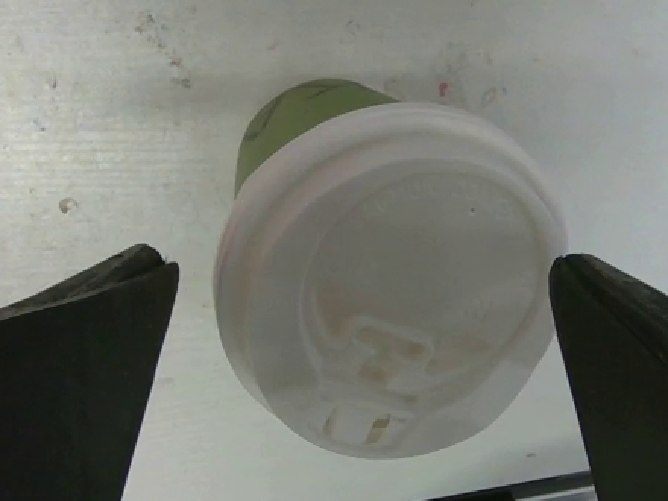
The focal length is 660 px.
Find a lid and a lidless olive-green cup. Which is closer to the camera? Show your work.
Lid: pixel (392, 242), depth ≈ 14.3 cm
Lidless olive-green cup: pixel (321, 100), depth ≈ 22.4 cm
Compare the depths: 14.3 < 22.4
Answer: lid
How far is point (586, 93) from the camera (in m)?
0.28
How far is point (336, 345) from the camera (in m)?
0.15
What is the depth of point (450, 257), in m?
0.15
